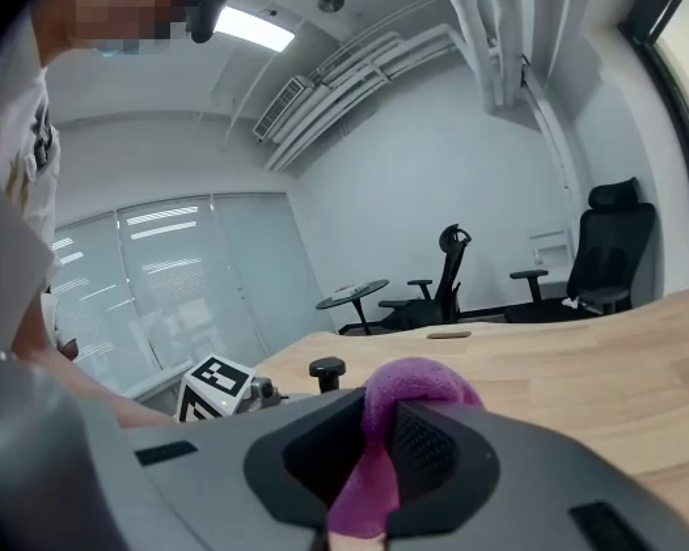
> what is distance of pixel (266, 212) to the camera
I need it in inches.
102.1 in
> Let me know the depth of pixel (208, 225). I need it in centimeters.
207.9 cm
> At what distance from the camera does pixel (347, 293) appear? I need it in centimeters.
180.5 cm
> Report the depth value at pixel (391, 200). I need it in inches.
81.4 in
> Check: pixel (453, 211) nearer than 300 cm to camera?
yes
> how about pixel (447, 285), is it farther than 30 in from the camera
yes
